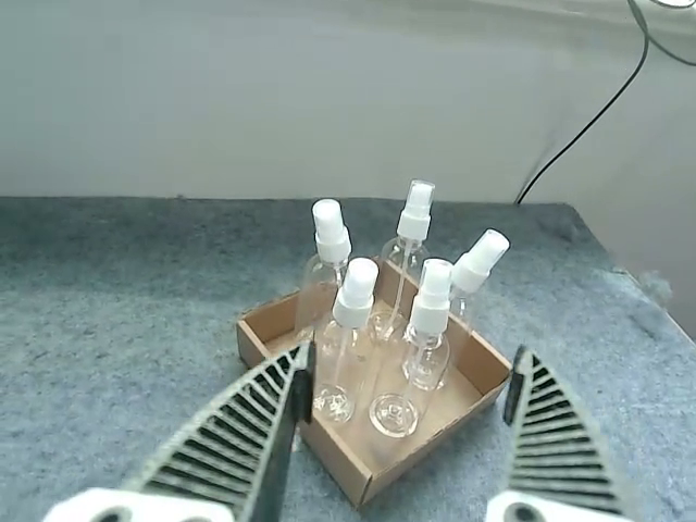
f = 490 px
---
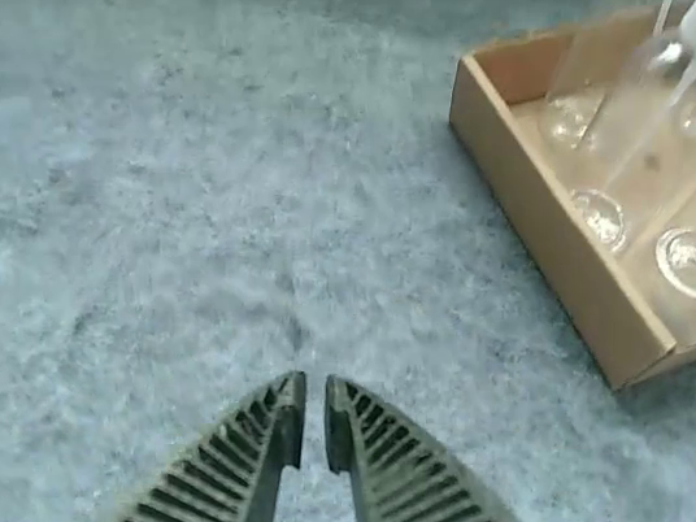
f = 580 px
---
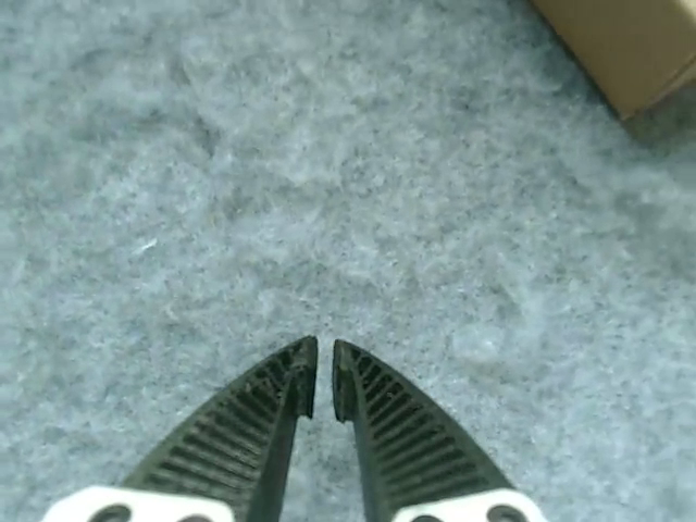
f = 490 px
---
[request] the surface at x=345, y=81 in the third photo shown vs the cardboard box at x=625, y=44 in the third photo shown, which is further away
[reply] the surface at x=345, y=81 in the third photo shown
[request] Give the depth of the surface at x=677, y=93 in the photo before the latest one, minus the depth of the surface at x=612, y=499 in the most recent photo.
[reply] 5.9 centimeters
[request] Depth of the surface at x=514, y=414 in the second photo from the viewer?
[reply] 21.7 centimeters
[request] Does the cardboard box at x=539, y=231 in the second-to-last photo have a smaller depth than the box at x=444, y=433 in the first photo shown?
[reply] yes
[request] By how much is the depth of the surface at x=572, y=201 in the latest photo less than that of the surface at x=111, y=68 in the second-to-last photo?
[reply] 16.1 centimeters
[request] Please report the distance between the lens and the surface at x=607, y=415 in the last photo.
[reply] 13.4 centimeters
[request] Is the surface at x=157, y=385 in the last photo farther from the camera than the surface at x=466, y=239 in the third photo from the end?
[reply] no
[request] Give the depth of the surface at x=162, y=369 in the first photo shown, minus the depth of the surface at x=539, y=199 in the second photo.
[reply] 13.8 centimeters
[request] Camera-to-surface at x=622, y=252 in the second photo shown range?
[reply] 25.3 centimeters
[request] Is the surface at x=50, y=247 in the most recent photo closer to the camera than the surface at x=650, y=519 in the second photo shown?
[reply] yes
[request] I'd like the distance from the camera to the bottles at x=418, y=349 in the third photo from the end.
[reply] 32.7 centimeters
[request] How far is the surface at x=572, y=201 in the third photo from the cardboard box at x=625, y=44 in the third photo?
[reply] 4.2 centimeters
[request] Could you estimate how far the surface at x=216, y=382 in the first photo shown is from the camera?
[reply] 36.7 centimeters
